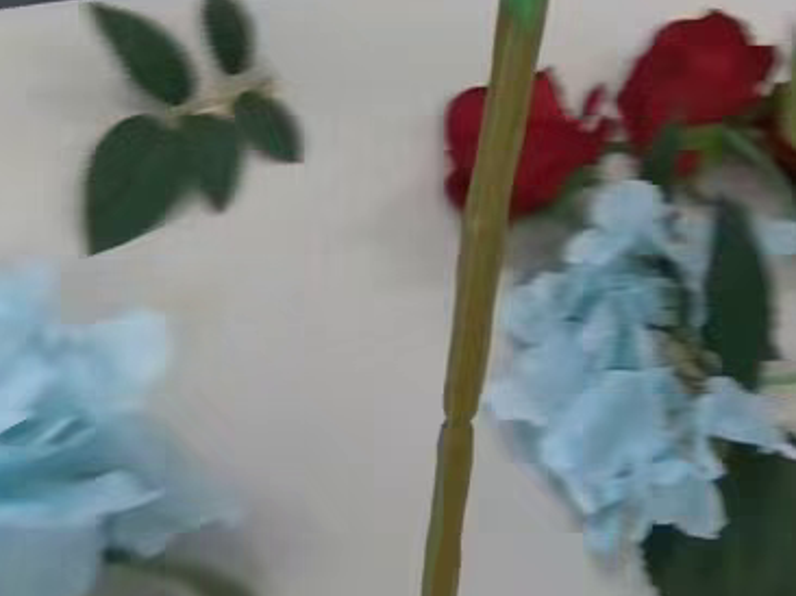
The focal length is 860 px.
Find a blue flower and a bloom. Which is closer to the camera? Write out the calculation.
Blue flower: at (7, 460), depth ≈ 21.6 cm
Bloom: at (714, 68), depth ≈ 43.0 cm
Depths: 21.6 < 43.0
Closer to the camera: blue flower
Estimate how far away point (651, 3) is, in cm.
55.8
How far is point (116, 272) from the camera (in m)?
0.381
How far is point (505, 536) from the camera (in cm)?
36.3
